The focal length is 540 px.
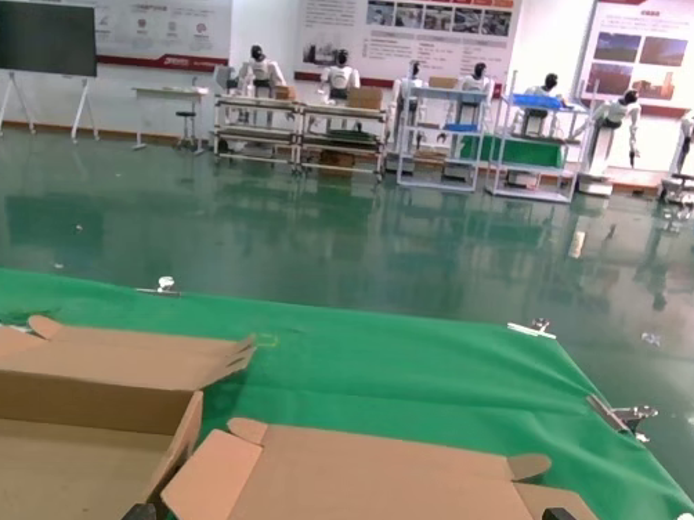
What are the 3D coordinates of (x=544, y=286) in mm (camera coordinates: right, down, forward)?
(1224, 171, 3439)

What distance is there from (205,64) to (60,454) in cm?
615.0

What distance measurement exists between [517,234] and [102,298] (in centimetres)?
411.4

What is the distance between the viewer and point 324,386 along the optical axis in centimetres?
62.5

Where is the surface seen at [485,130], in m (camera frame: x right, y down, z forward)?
(1.407, -1.311, 5.669)

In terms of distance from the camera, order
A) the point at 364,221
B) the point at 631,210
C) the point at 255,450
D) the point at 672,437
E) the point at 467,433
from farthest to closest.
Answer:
the point at 631,210
the point at 364,221
the point at 672,437
the point at 467,433
the point at 255,450

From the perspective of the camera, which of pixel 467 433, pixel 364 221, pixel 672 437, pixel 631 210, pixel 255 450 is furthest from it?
pixel 631 210

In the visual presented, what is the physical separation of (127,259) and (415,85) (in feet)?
11.631

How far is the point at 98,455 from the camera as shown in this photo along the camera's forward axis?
45.5cm

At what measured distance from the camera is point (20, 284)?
81.2 cm

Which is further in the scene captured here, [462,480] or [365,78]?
[365,78]

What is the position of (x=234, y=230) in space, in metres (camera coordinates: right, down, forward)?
(-0.805, -0.210, 3.846)

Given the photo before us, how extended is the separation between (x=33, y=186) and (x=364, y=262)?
9.364 feet

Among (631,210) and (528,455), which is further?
(631,210)

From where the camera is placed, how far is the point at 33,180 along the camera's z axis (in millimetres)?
4435

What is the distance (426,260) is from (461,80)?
276.1 cm

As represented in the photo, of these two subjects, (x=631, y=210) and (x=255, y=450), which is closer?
(x=255, y=450)

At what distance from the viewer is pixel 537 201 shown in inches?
223.88

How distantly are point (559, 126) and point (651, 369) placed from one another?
3.830 meters

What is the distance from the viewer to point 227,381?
2.006 feet

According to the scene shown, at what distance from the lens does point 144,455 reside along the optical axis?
1.517 feet

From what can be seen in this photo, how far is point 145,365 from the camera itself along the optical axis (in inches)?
22.58

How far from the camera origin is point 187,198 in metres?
4.474
